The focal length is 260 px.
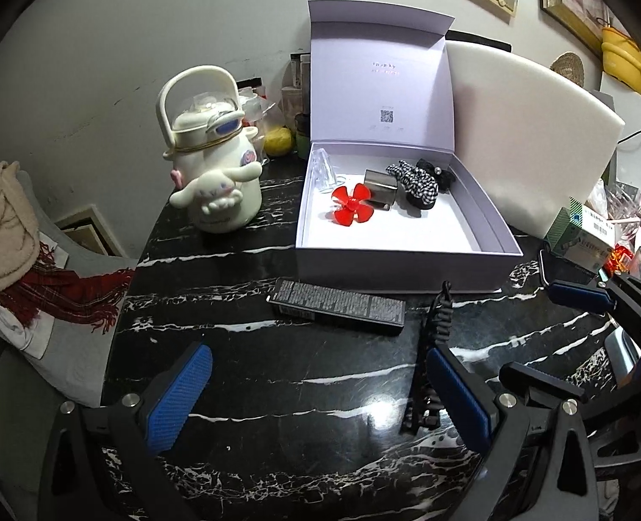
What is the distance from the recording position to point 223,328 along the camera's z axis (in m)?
0.224

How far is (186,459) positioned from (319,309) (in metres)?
0.174

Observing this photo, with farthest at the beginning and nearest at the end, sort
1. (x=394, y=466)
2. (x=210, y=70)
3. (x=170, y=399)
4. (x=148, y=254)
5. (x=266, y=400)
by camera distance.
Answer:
(x=148, y=254), (x=210, y=70), (x=266, y=400), (x=394, y=466), (x=170, y=399)

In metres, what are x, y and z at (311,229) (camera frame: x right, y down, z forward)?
(-0.011, -0.036, 0.306)

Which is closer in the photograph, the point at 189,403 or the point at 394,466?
the point at 189,403

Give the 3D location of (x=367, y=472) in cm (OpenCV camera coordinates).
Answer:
(3.5, 15.2, 13.9)

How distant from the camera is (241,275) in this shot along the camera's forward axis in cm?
26.6

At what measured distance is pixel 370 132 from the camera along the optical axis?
1.136ft

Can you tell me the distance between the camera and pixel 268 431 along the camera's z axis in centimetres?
16.2

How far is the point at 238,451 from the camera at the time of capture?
150 millimetres

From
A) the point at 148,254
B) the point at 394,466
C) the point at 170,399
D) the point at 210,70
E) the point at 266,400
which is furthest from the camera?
the point at 148,254

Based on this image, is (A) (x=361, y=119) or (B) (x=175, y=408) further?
(A) (x=361, y=119)

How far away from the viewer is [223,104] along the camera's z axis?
0.739 feet

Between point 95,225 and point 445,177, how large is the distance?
38.72 inches

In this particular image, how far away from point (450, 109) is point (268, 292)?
0.380 m

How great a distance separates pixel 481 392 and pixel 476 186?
30.6 centimetres

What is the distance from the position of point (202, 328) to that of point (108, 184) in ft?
2.253

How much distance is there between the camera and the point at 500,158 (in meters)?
0.289

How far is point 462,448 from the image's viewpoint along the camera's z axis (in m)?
0.142

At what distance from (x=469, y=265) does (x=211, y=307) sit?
0.828 ft

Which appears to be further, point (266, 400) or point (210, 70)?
point (210, 70)

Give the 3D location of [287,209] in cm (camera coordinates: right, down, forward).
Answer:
(-4.5, -6.9, 34.3)

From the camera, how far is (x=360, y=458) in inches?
5.81
